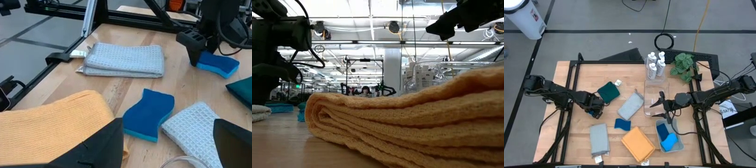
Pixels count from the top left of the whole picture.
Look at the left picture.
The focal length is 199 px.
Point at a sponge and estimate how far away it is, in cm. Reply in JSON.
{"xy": [220, 65], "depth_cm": 46.1}
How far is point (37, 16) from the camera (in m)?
2.662
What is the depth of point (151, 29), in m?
0.630
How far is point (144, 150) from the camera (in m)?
0.303
